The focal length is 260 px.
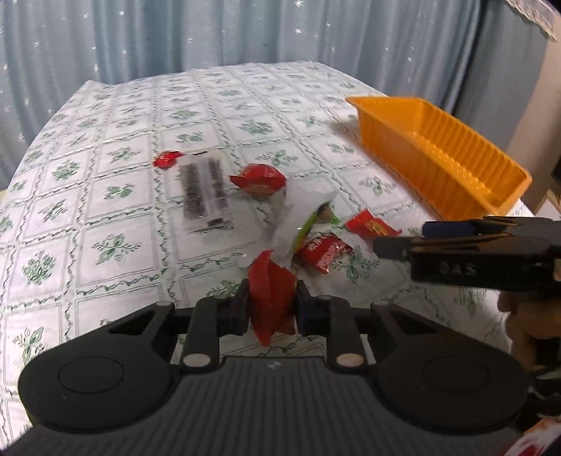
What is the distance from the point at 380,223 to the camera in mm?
238

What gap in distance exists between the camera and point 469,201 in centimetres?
21.7

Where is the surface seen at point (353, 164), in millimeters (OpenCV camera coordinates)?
(106, -76, 330)

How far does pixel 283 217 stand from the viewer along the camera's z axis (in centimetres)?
22.3

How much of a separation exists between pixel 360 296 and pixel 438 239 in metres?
0.084

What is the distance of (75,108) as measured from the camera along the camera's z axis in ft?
1.454

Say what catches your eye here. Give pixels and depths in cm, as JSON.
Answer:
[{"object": "table", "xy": [116, 218], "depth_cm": 23.9}]

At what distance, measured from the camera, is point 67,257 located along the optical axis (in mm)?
197

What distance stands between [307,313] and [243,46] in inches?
33.56

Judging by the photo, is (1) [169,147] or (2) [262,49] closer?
(1) [169,147]

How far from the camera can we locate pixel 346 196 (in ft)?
0.931

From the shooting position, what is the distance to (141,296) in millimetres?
185

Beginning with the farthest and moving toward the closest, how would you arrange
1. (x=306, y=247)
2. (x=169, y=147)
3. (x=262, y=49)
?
(x=262, y=49)
(x=169, y=147)
(x=306, y=247)

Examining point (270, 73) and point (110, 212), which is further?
point (270, 73)

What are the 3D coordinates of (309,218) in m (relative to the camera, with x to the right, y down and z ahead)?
(0.030, -0.003, 0.223)

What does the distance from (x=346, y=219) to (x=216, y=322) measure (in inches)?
8.05

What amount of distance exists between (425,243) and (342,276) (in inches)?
3.37

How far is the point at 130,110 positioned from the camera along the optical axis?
419mm
